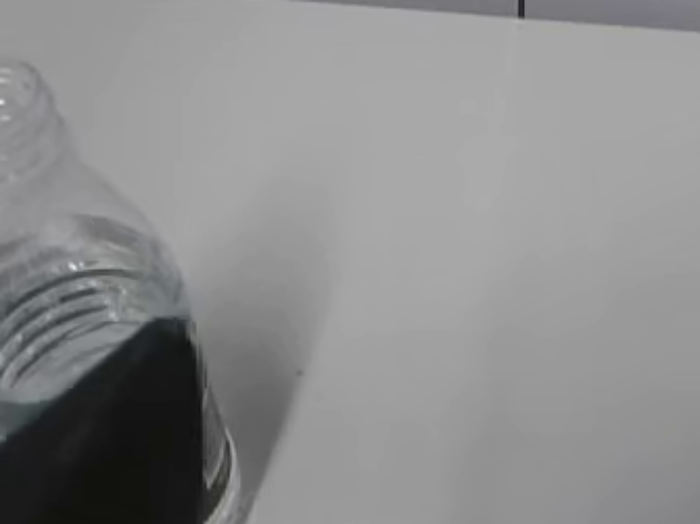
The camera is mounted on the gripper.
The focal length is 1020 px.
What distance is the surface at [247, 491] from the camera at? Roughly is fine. approx. 35 cm
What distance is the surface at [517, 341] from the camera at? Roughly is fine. approx. 38 cm
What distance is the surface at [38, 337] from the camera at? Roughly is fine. approx. 26 cm
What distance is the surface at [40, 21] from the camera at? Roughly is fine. approx. 54 cm
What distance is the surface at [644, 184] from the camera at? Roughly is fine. approx. 43 cm
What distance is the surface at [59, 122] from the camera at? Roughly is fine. approx. 23 cm
